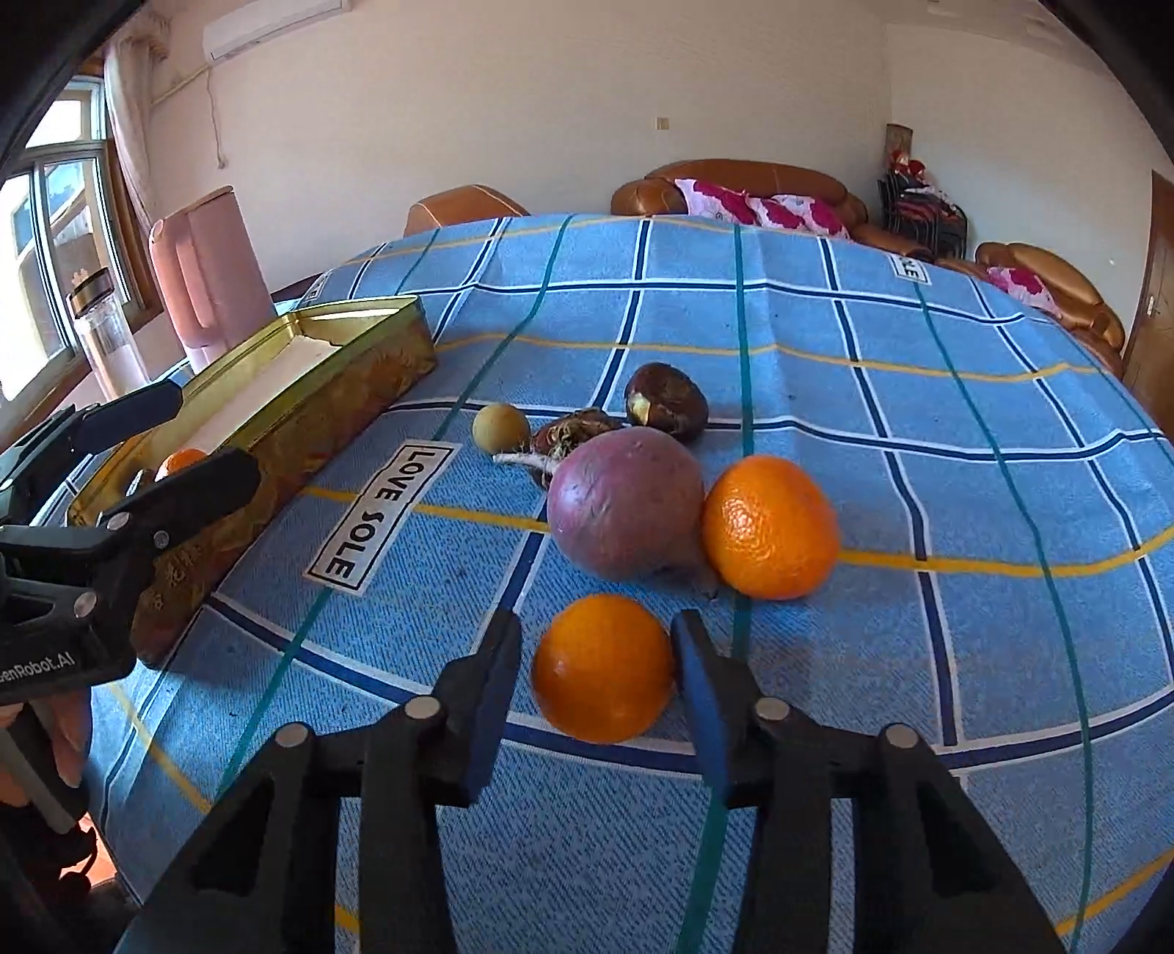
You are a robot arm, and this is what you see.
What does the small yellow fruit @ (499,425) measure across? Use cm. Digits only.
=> 2.7
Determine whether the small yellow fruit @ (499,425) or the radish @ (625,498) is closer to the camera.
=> radish
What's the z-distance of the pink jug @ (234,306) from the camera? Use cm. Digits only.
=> 36.2
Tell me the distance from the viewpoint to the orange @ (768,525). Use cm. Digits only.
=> 12.3
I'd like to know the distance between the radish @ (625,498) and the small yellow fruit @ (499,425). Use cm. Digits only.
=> 9.4
